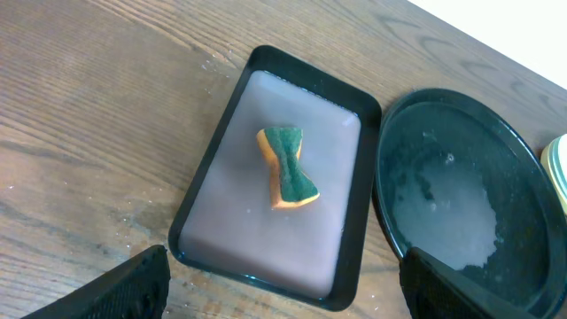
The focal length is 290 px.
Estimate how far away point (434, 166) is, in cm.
42.7
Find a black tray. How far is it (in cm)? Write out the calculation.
Location: (270, 60)
Edges: (255, 285), (321, 72)
Size in the image = √((321 - 255)² + (285 - 72)²) = 223 px
Actual size ≈ 26.5 cm
Depth = focal length × actual size / size in the image = 290 × 26.5 / 223 = 34.5 cm
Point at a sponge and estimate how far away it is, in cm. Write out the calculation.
Location: (294, 191)
Edges: (279, 128), (297, 207)
Size in the image = √((297 - 279)² + (207 - 128)²) = 81 px
Actual size ≈ 8.9 cm
Depth = focal length × actual size / size in the image = 290 × 8.9 / 81 = 31.9 cm
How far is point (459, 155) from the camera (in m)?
0.453
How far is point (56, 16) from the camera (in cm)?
31.8
